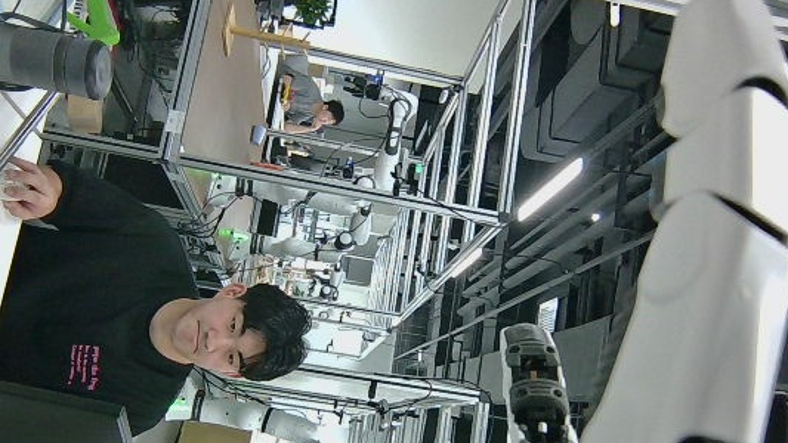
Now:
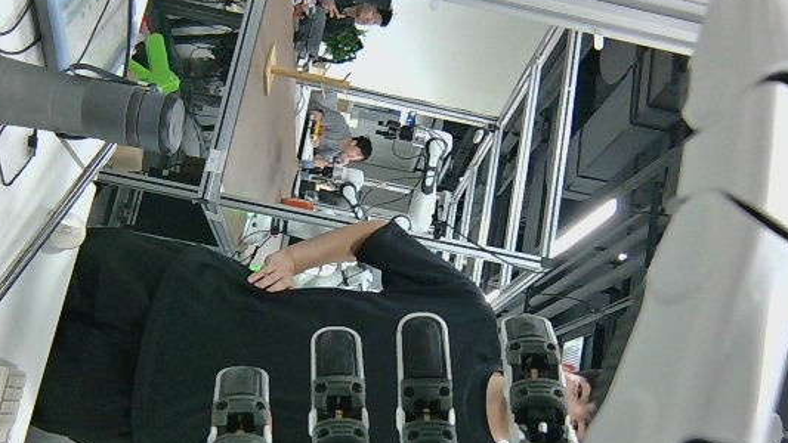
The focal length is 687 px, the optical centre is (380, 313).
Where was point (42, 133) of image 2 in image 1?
out of view
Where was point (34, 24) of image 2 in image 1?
out of view
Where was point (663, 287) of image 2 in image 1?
on the gripper
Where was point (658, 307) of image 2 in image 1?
on the gripper
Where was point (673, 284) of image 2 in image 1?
on the gripper
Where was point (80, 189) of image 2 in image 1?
[21, 139]
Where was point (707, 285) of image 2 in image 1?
on the gripper
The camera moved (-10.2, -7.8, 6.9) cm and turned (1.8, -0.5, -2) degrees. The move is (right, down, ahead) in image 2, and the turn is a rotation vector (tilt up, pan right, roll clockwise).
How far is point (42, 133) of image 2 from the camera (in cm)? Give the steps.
Match in image 1: out of view, so can't triangulate
Depth ~ 96.2 cm
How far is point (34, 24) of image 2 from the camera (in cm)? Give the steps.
Match in image 1: out of view, so can't triangulate
Depth ~ 90.2 cm
